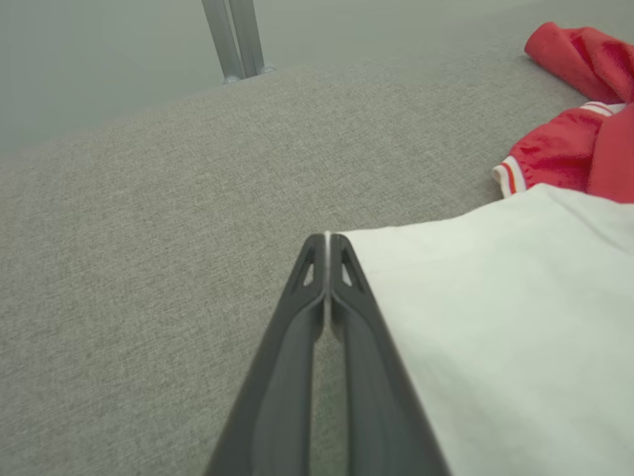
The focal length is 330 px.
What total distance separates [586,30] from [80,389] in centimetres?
39.3

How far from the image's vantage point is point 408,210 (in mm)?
172

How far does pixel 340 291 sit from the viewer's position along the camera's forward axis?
3.26 inches

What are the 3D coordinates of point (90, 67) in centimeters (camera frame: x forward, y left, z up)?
(46.2, 34.1, 25.7)

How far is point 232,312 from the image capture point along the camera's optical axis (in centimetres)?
14.4

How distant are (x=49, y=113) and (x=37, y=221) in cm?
42.8

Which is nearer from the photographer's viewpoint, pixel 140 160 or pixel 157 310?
pixel 157 310

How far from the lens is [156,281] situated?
15.6 centimetres

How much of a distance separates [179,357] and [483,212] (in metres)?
0.15

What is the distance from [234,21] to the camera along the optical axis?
1.657ft

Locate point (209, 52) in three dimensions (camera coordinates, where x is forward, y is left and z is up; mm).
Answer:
(521, 179, 310)

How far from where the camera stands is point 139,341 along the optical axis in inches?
5.49

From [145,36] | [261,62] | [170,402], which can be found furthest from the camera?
[261,62]

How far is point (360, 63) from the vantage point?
288 millimetres

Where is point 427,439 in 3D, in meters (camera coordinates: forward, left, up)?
(0.055, -0.019, -0.034)

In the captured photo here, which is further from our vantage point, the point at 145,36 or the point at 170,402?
the point at 145,36

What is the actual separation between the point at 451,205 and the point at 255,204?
0.11m

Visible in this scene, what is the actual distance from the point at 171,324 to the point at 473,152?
193 mm

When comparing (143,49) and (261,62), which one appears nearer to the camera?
(143,49)

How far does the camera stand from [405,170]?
0.623 ft

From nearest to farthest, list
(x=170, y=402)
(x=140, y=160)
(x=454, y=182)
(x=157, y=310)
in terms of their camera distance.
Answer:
(x=170, y=402) < (x=157, y=310) < (x=454, y=182) < (x=140, y=160)

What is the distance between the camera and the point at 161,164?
0.697 ft

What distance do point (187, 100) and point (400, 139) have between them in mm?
188
